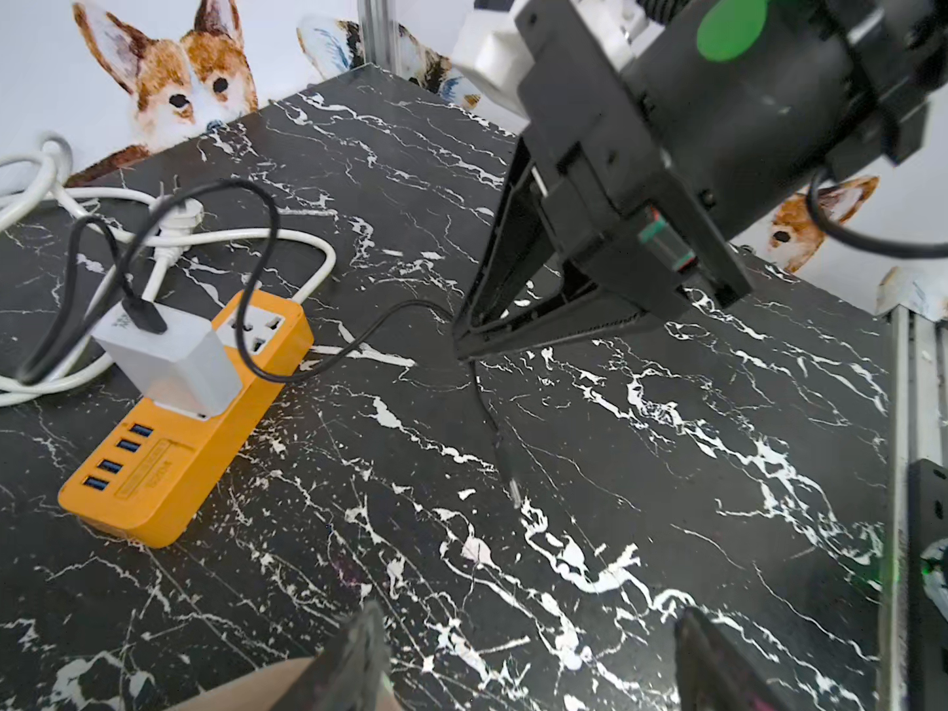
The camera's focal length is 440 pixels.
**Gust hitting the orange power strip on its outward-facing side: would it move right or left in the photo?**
Right.

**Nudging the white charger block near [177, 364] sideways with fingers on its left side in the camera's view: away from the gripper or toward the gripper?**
Toward the gripper.

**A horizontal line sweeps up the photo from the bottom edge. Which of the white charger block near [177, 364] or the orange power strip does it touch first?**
The orange power strip.

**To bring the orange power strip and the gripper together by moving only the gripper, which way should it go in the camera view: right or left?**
Left.

